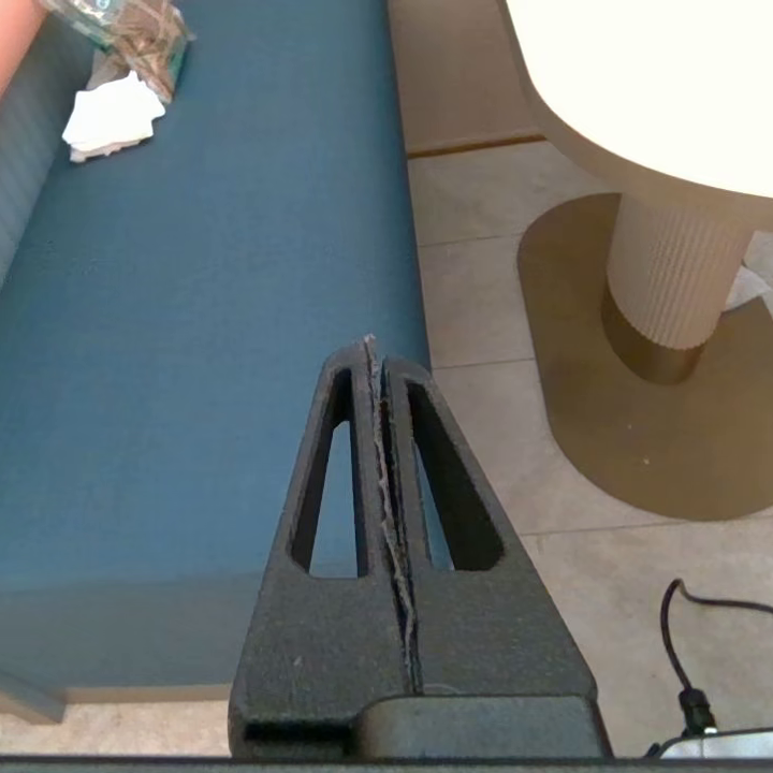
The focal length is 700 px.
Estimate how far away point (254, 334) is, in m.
0.77
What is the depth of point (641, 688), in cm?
87.5
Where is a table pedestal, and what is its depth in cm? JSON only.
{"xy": [684, 420], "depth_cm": 107.7}
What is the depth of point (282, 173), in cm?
93.3
